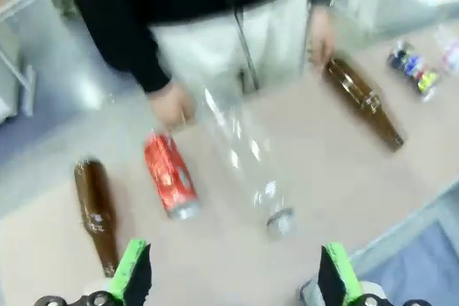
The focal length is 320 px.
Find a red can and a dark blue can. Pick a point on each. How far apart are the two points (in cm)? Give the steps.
Red can: at (169, 175), depth ≈ 45.6 cm
Dark blue can: at (411, 66), depth ≈ 49.5 cm
Gap across the image ≈ 48.3 cm
Depth gap = 49.5 − 45.6 = 3.9 cm
Distance = √(gap across the image² + depth gap²) = √(48.3² + 3.9²) = 48.5 cm
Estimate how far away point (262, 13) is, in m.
0.58
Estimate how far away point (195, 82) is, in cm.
69.3
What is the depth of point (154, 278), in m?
0.44
